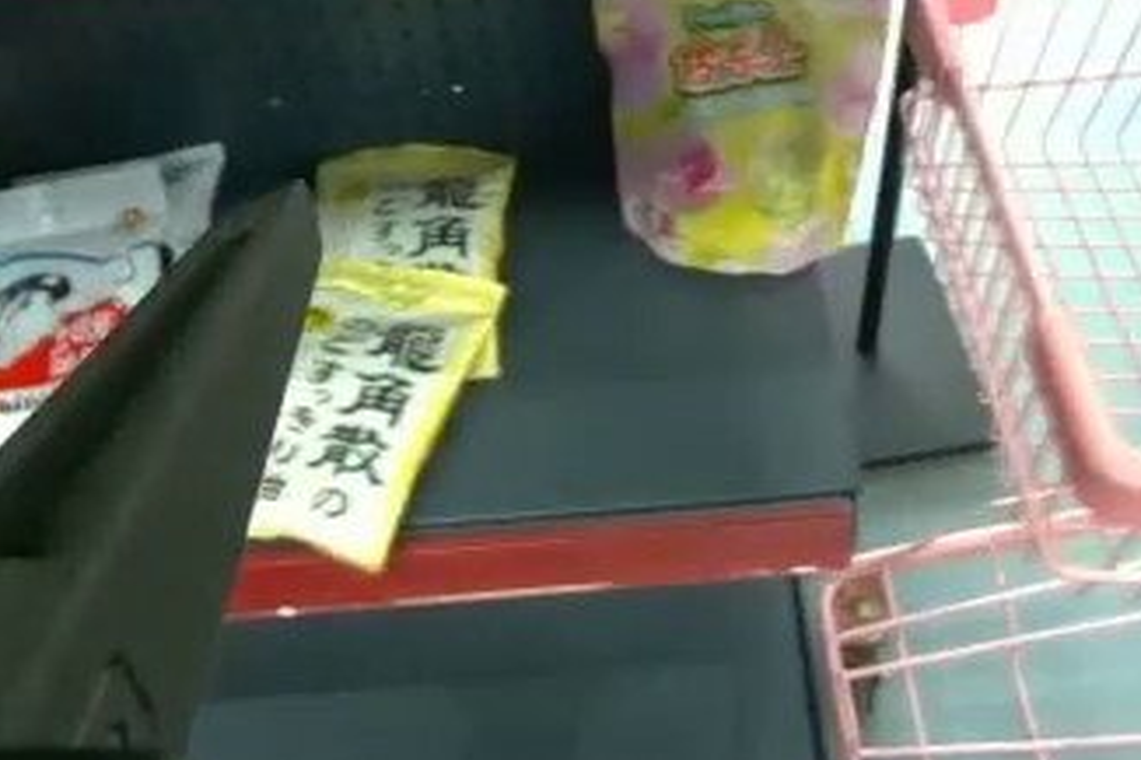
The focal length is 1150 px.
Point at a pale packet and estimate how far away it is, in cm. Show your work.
Pixel: (743, 89)
Edges: (610, 103), (876, 103)
Apparent size = 876 - 610 = 266 px
True size ≈ 15.8 cm
Distance = focal length * true size / apparent size = 1150 * 15.8 / 266 = 68.3 cm
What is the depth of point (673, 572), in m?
0.641
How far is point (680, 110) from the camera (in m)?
0.673
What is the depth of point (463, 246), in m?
0.722
